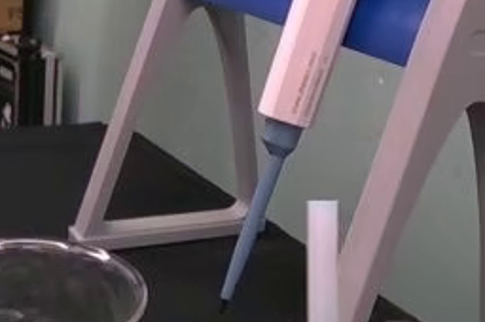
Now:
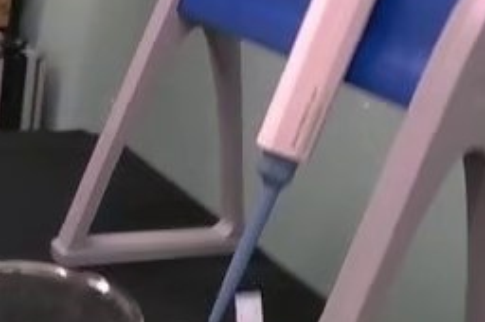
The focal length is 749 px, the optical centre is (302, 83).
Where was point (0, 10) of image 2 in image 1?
[15, 13]
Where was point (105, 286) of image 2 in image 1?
[105, 256]
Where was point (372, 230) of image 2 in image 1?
[376, 189]
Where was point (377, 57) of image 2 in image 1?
[375, 17]
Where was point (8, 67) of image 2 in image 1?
[25, 67]
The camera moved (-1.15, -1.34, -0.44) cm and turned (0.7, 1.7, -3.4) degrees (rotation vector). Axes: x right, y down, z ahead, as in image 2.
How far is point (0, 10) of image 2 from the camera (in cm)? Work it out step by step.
Same point in image 1: (15, 13)
Lens distortion: small
Without the rotation = (15, 13) rotated by (-0.7, -1.7, 3.4) degrees = (-6, 4)
Shift in x = -6 − 0 = -6 px, too small to triangulate
Estimated depth ≈ 182.4 cm
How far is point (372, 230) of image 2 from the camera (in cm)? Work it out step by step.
Same point in image 1: (376, 189)
Lens distortion: small
Without the rotation = (376, 189) rotated by (-0.7, -1.7, 3.4) degrees = (347, 202)
Shift in y = 202 − 230 = -28 px
Pixels from centre = 202 − 83 = 119 px
Depth = (focal length × move down − pixels from centre × move ahead) ÷ shift = (749 × (-1.34) − 119 × (-0.44)) ÷ (-28) = (-1003.66 − (-52.36)) ÷ (-28) = -951.3 ÷ (-28) = 34.0 cm
